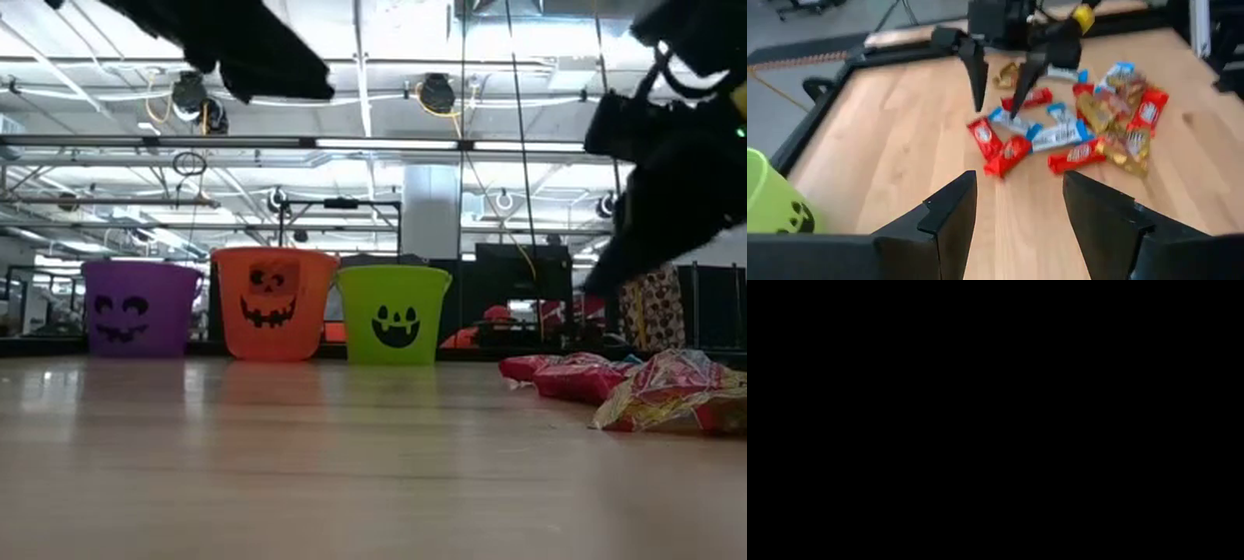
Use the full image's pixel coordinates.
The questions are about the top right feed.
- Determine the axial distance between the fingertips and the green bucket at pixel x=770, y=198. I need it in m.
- ~0.126m
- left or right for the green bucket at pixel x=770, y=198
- left
